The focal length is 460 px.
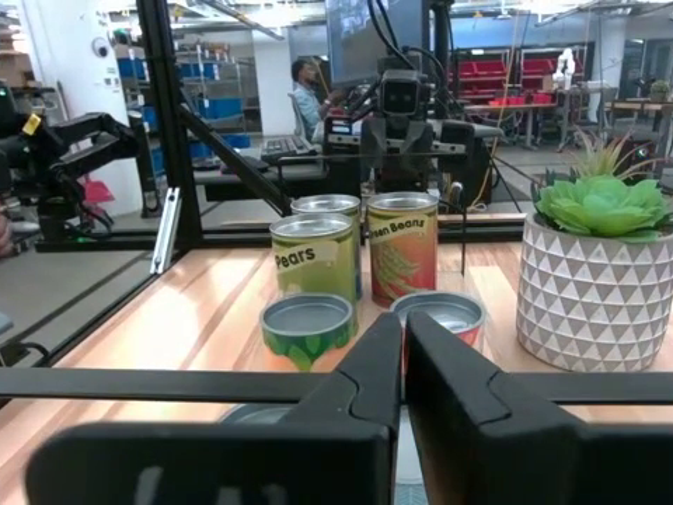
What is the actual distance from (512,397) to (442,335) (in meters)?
0.026

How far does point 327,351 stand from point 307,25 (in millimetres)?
4661

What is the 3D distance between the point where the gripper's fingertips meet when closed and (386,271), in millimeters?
334

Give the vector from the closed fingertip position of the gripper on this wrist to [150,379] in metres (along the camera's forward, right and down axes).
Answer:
(0.014, -0.065, 0.014)

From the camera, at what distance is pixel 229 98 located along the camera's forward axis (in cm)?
451.8

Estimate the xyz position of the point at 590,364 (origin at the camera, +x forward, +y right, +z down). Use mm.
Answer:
(396, 227, 100)

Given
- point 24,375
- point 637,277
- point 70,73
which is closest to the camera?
point 24,375

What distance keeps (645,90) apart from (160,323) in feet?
15.964

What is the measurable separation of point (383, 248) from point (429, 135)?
0.658 ft

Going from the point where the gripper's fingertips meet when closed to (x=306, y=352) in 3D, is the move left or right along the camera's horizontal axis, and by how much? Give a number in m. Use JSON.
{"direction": "left", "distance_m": 0.035}

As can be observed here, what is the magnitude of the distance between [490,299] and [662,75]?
4682mm

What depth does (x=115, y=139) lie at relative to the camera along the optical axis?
90.4cm

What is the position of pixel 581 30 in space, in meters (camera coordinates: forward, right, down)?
(4.104, 2.257, -2.049)

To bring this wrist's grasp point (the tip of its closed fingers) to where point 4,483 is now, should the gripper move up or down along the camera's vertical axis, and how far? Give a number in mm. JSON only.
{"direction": "down", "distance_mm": 135}

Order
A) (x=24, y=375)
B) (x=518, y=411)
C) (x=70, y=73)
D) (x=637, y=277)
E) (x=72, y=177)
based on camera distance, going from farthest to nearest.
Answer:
1. (x=70, y=73)
2. (x=72, y=177)
3. (x=637, y=277)
4. (x=24, y=375)
5. (x=518, y=411)

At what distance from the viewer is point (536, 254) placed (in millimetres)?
399

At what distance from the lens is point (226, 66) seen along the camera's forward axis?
446.9 centimetres

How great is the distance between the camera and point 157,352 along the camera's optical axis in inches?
20.03

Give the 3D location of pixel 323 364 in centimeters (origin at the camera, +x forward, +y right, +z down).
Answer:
(30.0, -0.8, 7.3)

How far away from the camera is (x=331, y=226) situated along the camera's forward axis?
37.7 cm

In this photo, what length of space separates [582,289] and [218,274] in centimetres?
53.8

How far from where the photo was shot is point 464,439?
63mm

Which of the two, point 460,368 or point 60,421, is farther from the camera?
point 60,421

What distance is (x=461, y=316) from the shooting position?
315 mm

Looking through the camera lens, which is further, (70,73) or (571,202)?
(70,73)

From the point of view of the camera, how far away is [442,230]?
2.662ft

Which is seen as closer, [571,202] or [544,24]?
[571,202]
